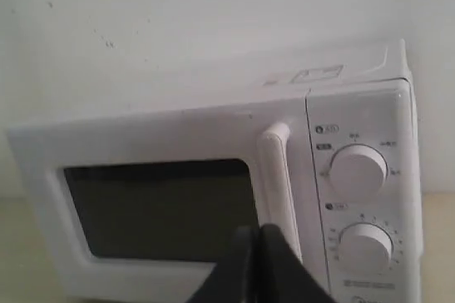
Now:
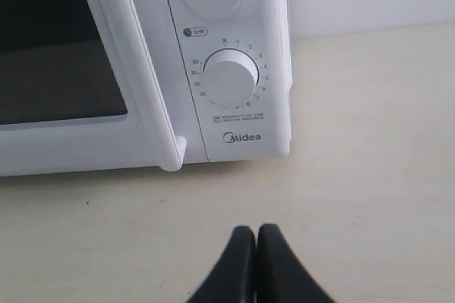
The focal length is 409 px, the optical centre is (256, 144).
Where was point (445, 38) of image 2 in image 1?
out of view
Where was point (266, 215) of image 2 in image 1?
out of view
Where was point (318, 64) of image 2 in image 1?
[445, 222]
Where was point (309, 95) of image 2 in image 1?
[436, 257]
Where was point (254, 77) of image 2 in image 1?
[389, 251]
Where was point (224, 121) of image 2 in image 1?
[354, 285]
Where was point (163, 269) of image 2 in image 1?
out of view
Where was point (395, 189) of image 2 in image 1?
out of view
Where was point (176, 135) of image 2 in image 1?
hidden
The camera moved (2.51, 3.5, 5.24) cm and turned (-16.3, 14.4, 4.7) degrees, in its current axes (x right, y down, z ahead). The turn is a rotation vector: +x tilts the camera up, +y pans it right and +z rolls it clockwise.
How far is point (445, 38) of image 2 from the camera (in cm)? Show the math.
In image 1: out of view, so can't triangulate
Depth ≈ 63.2 cm
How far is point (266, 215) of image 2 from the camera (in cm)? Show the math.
In image 1: out of view, so can't triangulate
Depth ≈ 38.1 cm
